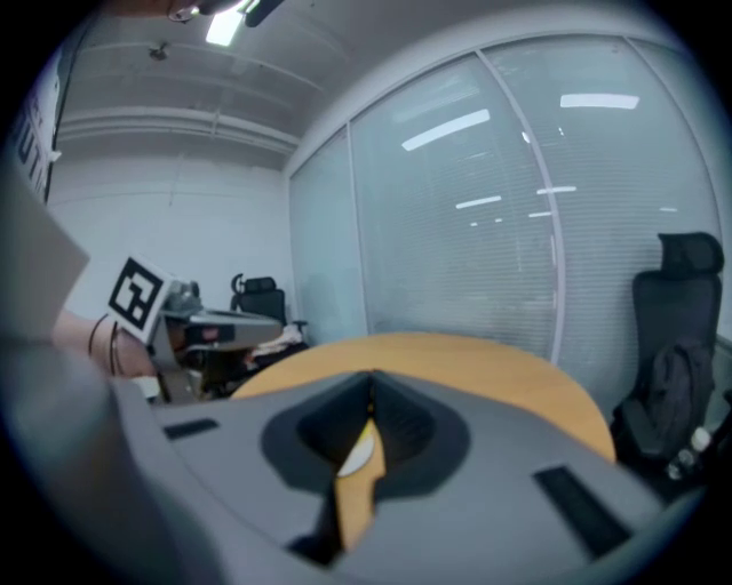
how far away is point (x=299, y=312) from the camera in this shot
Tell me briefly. Somewhere near 74.9 in.
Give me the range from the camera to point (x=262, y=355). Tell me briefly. Depth: 51.2 in.
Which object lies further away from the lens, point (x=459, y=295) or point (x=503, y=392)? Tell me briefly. Looks like point (x=459, y=295).
